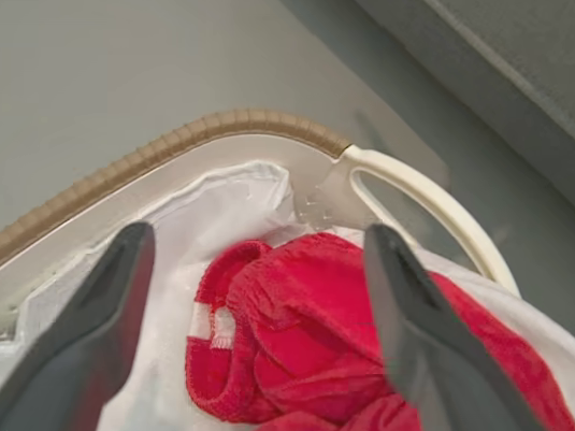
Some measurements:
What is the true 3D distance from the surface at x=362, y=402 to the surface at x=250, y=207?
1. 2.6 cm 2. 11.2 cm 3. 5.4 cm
2
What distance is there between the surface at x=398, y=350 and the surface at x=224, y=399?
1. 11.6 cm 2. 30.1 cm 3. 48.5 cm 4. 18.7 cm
4
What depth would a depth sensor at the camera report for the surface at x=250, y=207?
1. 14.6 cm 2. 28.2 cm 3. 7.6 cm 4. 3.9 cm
2
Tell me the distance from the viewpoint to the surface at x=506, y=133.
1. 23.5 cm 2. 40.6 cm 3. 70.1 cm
2
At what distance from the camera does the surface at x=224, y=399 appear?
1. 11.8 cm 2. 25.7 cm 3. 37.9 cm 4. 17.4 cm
2
